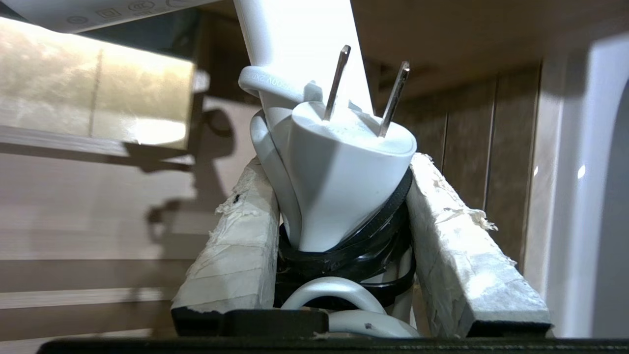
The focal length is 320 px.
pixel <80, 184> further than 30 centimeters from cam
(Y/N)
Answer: Y
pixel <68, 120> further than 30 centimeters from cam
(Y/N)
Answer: Y
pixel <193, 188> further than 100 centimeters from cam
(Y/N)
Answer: N
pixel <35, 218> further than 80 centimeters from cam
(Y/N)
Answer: N
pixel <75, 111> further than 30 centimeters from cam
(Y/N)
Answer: Y
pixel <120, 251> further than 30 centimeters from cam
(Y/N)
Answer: Y
